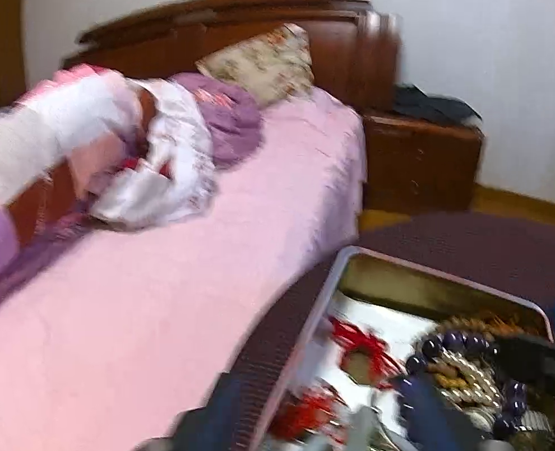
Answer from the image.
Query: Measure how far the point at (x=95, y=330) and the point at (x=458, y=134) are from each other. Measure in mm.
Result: I get 1441 mm.
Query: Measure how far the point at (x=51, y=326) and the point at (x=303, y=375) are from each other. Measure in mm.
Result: I get 451 mm.
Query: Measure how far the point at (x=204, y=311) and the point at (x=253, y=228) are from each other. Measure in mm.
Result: I get 222 mm.
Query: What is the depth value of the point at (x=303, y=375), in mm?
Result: Around 182 mm.
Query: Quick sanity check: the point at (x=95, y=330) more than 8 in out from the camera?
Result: yes
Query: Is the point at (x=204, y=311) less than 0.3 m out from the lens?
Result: no
